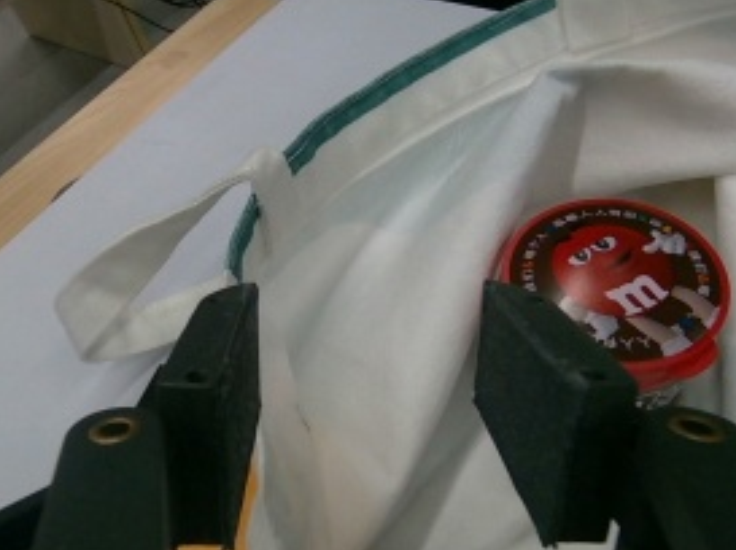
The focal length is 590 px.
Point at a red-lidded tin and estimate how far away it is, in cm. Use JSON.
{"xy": [618, 262], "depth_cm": 17.6}
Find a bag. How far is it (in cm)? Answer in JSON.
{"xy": [678, 90], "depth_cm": 23.0}
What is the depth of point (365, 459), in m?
0.19
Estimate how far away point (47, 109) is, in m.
1.57
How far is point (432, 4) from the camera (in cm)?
41.0
